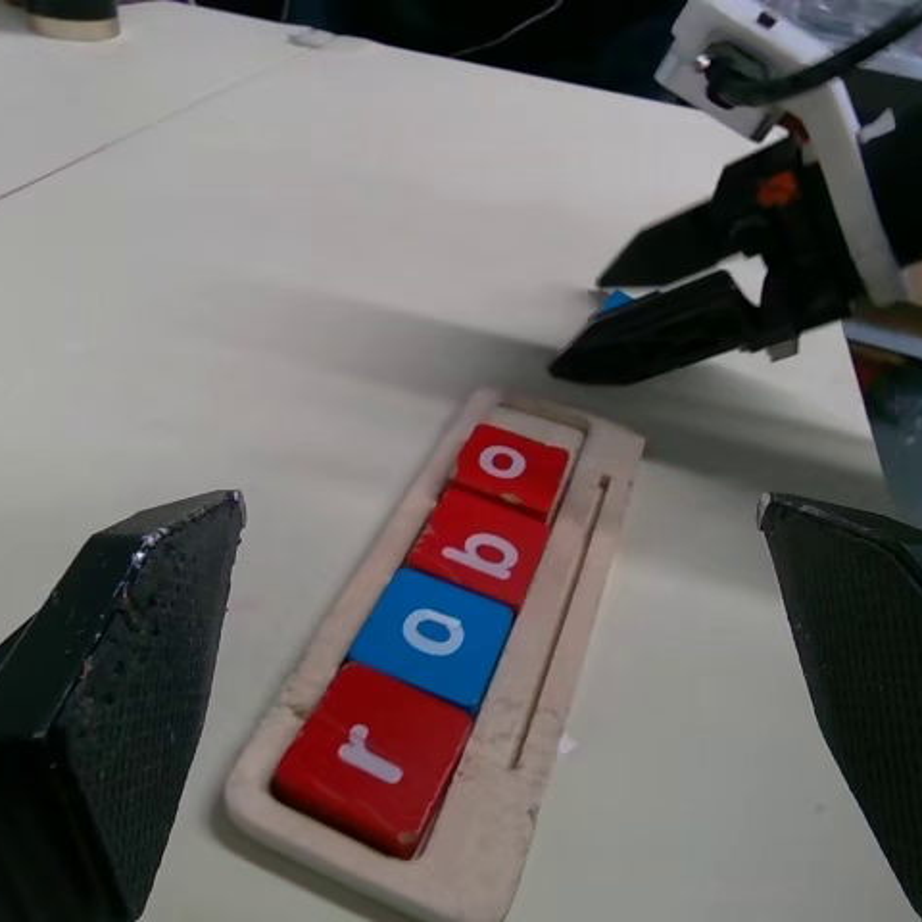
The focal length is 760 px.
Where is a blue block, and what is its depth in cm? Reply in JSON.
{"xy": [436, 634], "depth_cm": 17.6}
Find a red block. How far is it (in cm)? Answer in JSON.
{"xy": [367, 767], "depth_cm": 14.8}
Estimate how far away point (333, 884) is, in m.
0.140
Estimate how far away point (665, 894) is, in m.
0.146
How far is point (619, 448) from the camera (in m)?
0.251
